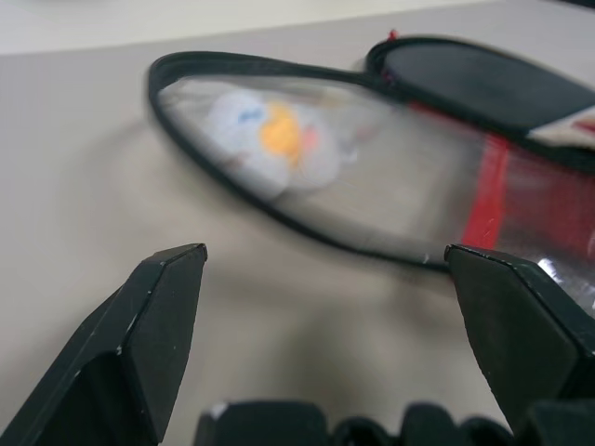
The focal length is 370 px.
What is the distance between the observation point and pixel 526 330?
0.069m

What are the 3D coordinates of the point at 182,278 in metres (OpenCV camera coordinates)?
(-0.026, 0.012, 0.083)

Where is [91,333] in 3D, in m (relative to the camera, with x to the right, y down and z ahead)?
(-0.035, 0.019, 0.061)

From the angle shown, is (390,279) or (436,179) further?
(436,179)

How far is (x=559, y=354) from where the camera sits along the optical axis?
62 millimetres

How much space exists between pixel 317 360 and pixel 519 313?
56 mm

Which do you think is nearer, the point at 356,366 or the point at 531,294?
the point at 531,294

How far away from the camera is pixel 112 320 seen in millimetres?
63

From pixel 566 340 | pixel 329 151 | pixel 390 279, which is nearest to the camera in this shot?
pixel 566 340

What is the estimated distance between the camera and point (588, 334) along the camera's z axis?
60mm

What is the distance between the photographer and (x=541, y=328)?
0.215ft

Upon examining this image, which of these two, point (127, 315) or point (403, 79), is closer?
point (127, 315)

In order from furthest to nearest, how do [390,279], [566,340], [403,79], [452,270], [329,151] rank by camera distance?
1. [403,79]
2. [329,151]
3. [390,279]
4. [452,270]
5. [566,340]

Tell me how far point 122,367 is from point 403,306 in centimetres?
9.0

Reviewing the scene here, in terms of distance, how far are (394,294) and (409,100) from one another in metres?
0.148

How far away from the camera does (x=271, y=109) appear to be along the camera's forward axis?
0.501 ft

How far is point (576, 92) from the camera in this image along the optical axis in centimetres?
29.2

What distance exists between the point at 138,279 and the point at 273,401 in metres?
0.037

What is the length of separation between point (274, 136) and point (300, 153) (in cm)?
1.4

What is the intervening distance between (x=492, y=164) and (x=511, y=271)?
0.120 meters

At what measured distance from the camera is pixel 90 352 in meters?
0.058

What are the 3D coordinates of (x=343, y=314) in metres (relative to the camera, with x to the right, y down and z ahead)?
(0.015, 0.029, 0.118)

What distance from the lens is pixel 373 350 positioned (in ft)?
0.352
